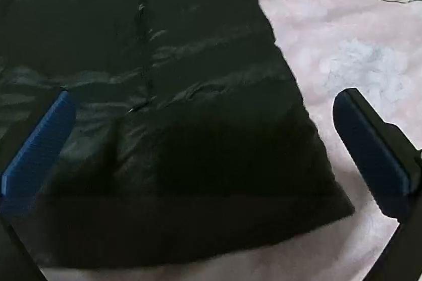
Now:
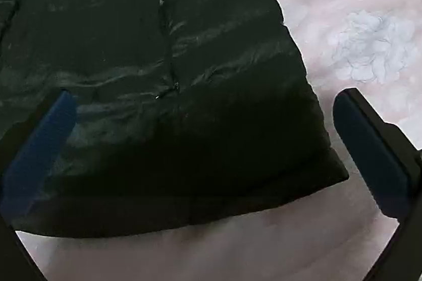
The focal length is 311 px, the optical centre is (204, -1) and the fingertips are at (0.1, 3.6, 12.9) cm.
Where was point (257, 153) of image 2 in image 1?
[249, 185]
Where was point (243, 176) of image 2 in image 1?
[232, 212]
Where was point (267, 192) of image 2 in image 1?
[256, 229]
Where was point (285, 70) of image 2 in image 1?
[278, 94]
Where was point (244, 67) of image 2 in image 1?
[232, 87]
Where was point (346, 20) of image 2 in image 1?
[339, 47]
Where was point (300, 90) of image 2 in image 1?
[296, 117]
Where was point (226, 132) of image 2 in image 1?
[212, 159]
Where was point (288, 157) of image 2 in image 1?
[286, 191]
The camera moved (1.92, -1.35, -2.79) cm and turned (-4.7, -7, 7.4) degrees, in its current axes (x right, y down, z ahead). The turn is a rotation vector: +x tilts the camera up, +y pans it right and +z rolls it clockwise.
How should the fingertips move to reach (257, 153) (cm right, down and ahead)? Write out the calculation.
Same point in image 1: (249, 185)
Lens distortion: noticeable, but triangulation still works here
With the camera's turn undone = (249, 185) rotated by (4.7, 7, -7.4) degrees = (308, 147)
Shift in x = 308 - 257 = 51 px
Pixels from centre = 308 - 204 = 104 px
Depth = (focal length * move right - pixels from centre * move ahead) / shift = (311 * 1.92 - 104 * (-2.79)) / 51 = (597.12 - (-290.16)) / 51 = 887.28 / 51 = 17.4 cm
Right of the camera: about 3.3 cm
Down from the camera: about 9.5 cm
Offset = (right, down, depth) - fingertips = (3.3, 9.5, 17.4) - (0.1, 3.6, 12.9) = (3.2, 5.9, 4.5) cm
Between the fingers? no
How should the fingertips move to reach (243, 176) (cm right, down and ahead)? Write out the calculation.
Same point in image 1: (232, 212)
Lens distortion: noticeable, but triangulation still works here
With the camera's turn undone = (232, 212) rotated by (4.7, 7, -7.4) degrees = (294, 173)
Shift in x = 294 - 243 = 51 px
Pixels from centre = 294 - 204 = 90 px
Depth = (focal length * move right - pixels from centre * move ahead) / shift = (311 * 1.92 - 90 * (-2.79)) / 51 = (597.12 - (-251.1)) / 51 = 848.22 / 51 = 16.6 cm
Right of the camera: about 2.4 cm
Down from the camera: about 10.8 cm
Offset = (right, down, depth) - fingertips = (2.4, 10.8, 16.6) - (0.1, 3.6, 12.9) = (2.3, 7.2, 3.7) cm
Between the fingers? no
